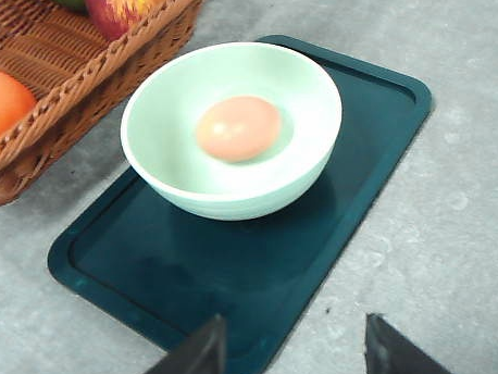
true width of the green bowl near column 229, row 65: 127 mm
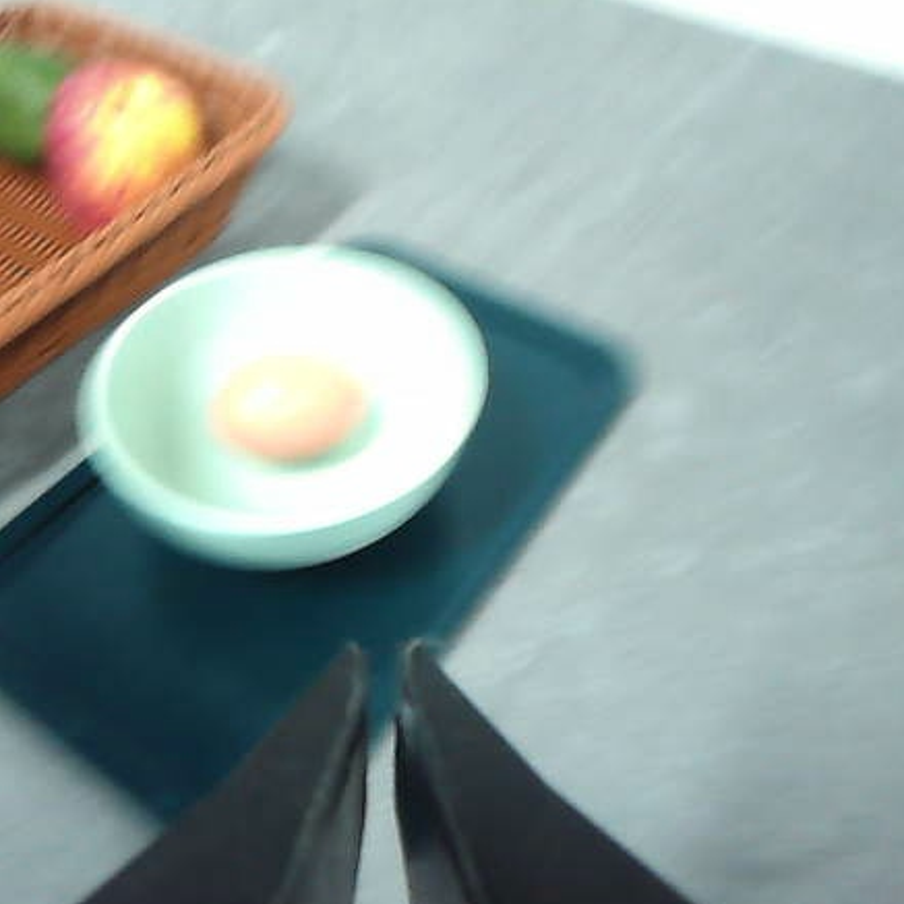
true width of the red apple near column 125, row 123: 74 mm
